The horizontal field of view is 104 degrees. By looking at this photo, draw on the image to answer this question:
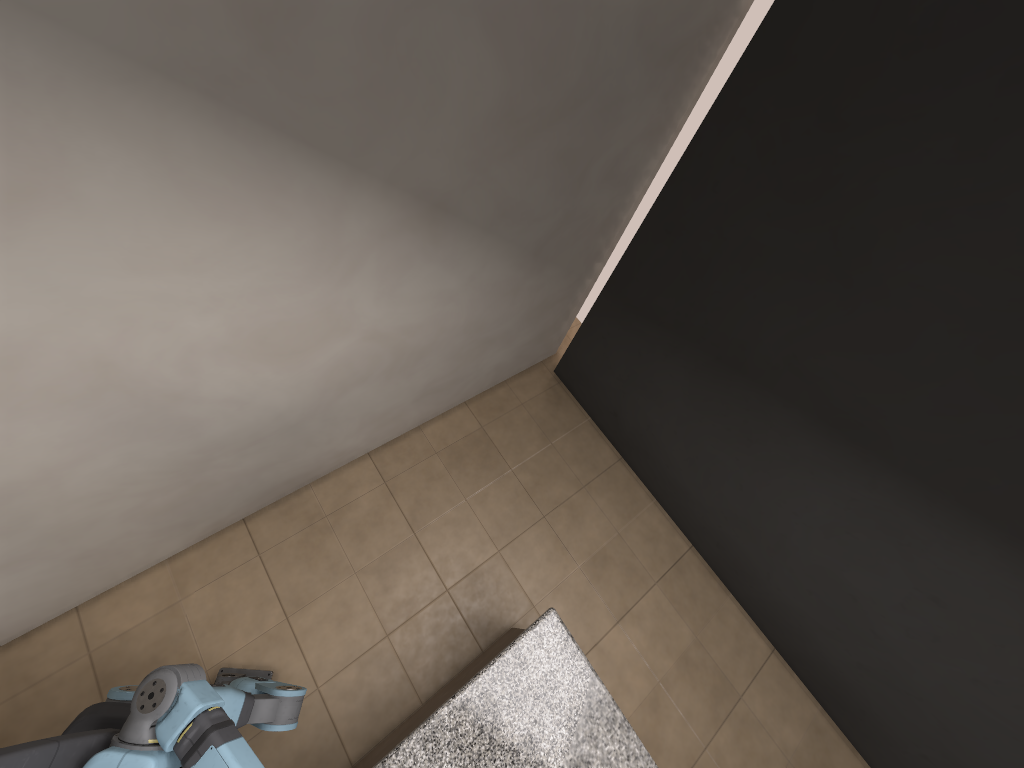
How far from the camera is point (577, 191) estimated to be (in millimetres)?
1586

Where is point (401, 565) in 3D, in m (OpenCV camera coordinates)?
(-0.604, 0.992, 2.188)

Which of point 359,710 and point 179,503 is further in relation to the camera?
point 359,710

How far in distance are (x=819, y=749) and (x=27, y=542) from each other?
3.701m

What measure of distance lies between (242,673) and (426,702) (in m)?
0.848

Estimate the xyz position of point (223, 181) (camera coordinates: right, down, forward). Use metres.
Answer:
(-0.590, -0.414, 0.819)

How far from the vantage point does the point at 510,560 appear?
2.322m

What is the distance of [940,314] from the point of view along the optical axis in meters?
1.203

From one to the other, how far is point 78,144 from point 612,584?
8.799 ft

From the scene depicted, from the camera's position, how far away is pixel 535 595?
2.261 metres

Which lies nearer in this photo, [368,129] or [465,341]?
[368,129]

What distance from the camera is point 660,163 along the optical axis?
1.795 m

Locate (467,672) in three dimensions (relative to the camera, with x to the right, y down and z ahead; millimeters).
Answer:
(-211, 1369, 1900)

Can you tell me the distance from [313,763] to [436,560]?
94.1 cm

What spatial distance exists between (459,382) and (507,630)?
1.393m

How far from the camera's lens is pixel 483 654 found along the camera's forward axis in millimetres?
2016

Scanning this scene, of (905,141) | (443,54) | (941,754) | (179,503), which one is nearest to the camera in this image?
(443,54)

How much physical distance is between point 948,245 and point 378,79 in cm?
155.9

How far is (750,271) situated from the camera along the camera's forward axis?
1586 millimetres

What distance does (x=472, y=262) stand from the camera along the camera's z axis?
5.067 feet

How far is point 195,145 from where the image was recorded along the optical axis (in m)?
0.745

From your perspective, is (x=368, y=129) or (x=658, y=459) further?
(x=658, y=459)

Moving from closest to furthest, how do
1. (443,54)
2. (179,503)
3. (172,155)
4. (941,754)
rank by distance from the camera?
(172,155)
(443,54)
(179,503)
(941,754)
